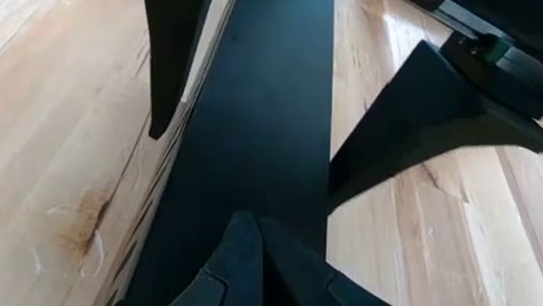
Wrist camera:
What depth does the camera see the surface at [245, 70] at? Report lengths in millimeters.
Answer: 172 millimeters
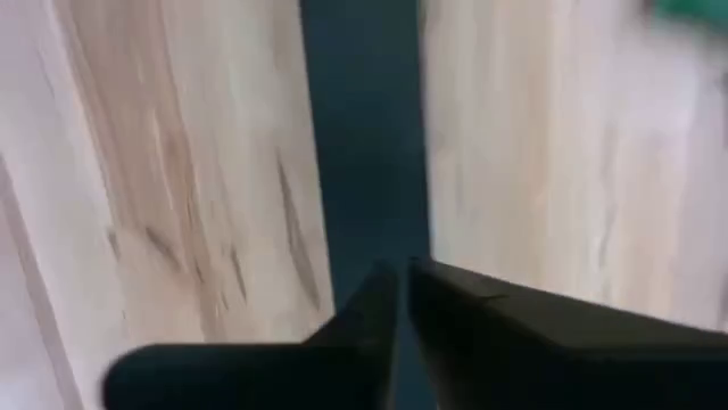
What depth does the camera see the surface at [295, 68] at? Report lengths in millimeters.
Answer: 202 millimeters
